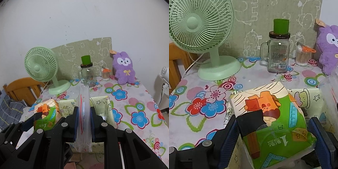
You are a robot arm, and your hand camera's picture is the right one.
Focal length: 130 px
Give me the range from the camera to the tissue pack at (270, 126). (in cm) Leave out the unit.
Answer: 10
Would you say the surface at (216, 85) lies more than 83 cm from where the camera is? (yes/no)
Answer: no
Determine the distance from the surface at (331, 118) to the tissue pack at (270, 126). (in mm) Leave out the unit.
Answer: 67
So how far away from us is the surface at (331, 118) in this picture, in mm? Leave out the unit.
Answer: 114
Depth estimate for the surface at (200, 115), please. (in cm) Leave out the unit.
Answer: 32
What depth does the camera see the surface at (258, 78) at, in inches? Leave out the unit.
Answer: 18
